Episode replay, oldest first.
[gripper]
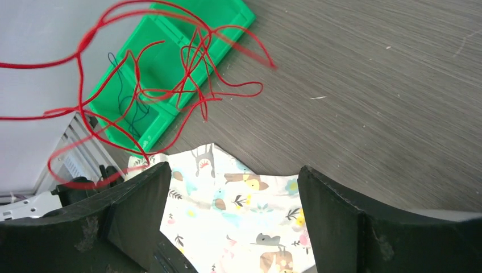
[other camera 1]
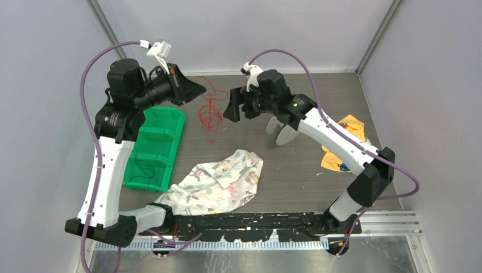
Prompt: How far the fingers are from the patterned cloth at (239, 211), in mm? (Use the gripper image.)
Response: Around 270 millimetres to the patterned cloth at (239, 211).

